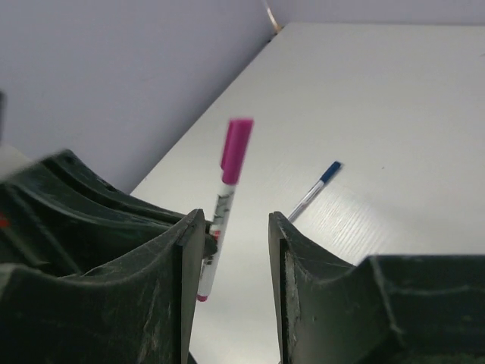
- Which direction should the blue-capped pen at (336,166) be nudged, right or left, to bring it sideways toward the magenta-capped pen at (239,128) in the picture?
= left
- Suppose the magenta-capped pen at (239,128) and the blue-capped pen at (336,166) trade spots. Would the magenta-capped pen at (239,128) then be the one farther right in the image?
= yes
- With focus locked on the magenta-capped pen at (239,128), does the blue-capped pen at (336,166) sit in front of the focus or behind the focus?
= behind the focus
